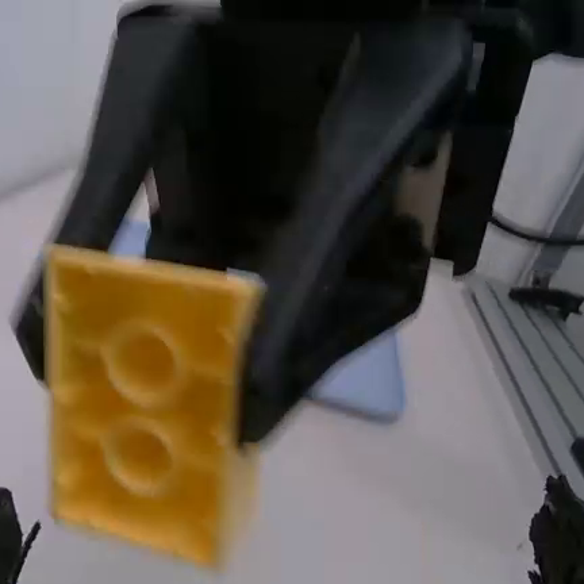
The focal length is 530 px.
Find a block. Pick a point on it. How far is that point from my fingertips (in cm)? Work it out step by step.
Where the fingertips would meet: pixel (273, 521), depth ≈ 9.5 cm
Block: pixel (153, 472), depth ≈ 7.7 cm
Ahead = object depth - fingertip depth = 7.7 - 9.5 = -1.8 cm
Right of the fingertips ≈ -1.8 cm
Down from the fingertips ≈ -1.4 cm
Straight-line distance = sqrt(ahead^2 + right^2 + down^2) = sqrt((-1.8)^2 + (-1.8)^2 + (-1.4)^2) = 2.9 cm
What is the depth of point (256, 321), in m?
0.073
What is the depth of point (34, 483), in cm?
33.6
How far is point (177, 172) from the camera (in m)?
0.127
